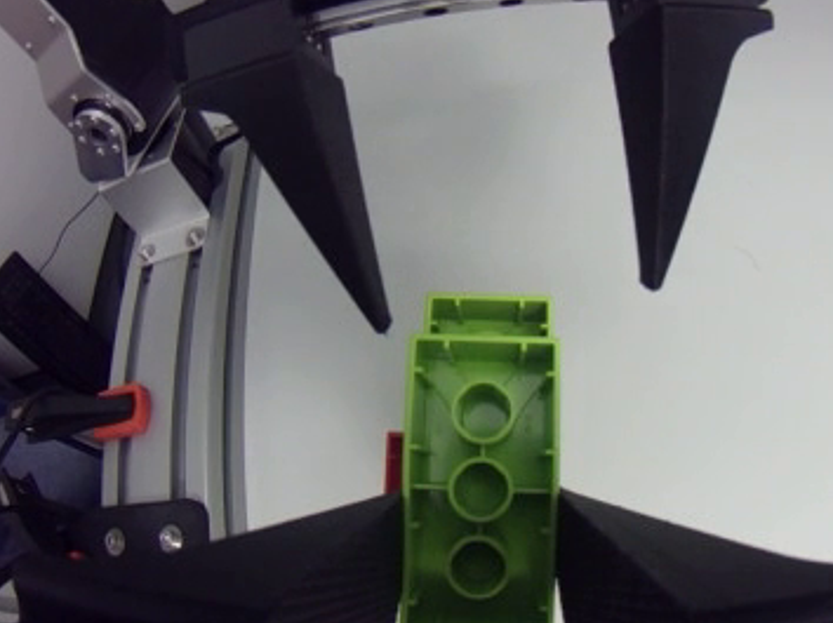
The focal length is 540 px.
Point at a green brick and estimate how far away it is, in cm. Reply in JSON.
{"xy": [478, 417], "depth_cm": 11.9}
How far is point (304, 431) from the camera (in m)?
0.28
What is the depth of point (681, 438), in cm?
26.0
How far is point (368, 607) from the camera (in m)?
0.08
